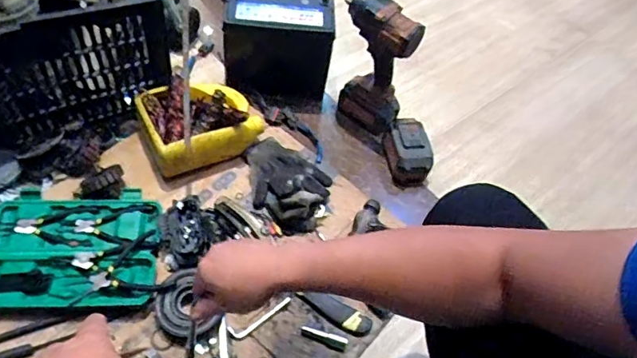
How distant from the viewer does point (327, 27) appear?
1010 mm

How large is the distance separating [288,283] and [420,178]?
2.079 ft

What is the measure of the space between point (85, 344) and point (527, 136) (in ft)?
4.001

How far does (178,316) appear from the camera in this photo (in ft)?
2.566

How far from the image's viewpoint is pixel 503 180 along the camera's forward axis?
1.207 m

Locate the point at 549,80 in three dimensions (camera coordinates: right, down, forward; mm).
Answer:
(685, -294, 1466)

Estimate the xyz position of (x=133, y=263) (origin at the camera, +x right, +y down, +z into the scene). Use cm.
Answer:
(-32.2, 14.6, 83.5)

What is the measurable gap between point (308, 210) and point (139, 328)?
359 millimetres

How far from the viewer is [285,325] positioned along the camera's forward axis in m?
0.832

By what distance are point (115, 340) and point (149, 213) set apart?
0.231 m

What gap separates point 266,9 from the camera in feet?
3.280

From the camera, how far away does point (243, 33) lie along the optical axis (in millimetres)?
1032

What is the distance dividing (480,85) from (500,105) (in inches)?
11.63

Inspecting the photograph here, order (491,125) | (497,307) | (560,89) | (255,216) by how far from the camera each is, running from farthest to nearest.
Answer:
(560,89)
(491,125)
(255,216)
(497,307)

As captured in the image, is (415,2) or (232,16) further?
(415,2)

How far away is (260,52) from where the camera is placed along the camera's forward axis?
1.073m

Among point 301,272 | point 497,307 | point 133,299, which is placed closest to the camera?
point 497,307

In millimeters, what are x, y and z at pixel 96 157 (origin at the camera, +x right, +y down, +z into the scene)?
(-441, -44, 951)

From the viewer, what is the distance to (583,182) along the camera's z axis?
1250 millimetres

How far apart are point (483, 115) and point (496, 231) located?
86.1 cm

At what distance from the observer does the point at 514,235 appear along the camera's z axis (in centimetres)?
45.4

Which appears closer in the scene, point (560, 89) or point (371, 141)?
point (371, 141)

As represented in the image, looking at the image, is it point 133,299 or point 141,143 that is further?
point 141,143
